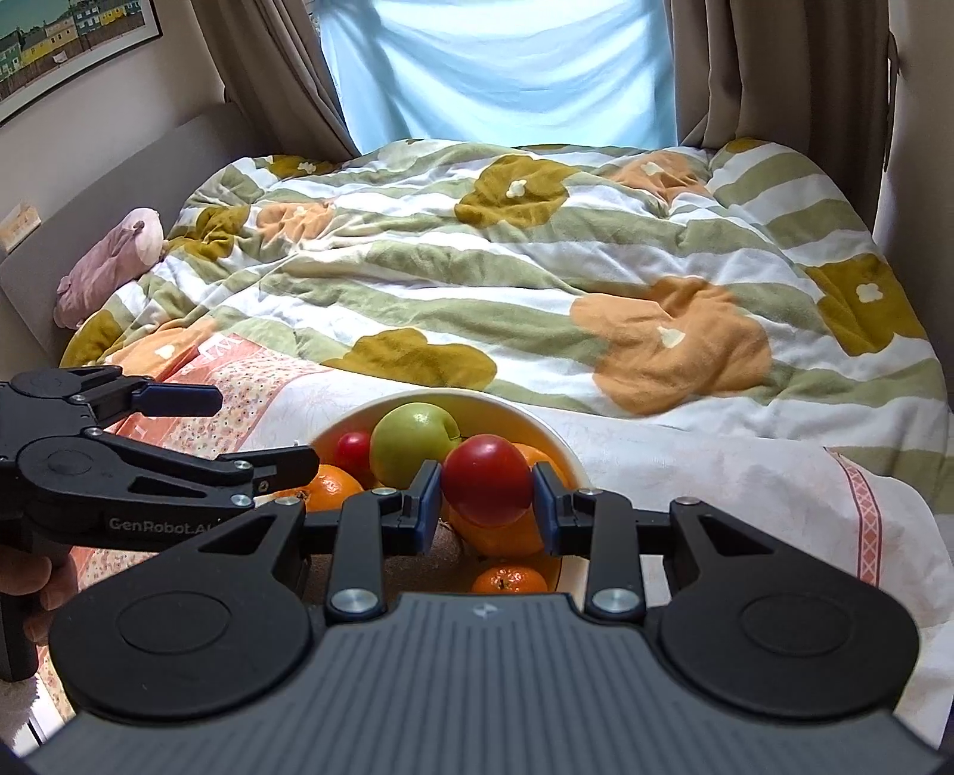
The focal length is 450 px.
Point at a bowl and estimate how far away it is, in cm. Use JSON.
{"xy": [478, 412], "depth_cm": 27.4}
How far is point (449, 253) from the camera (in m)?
0.787
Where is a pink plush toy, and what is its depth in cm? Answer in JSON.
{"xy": [130, 248], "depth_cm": 86.1}
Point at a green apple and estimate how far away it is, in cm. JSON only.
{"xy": [412, 434], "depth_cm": 24.1}
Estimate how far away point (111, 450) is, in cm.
11.6
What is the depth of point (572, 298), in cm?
64.0
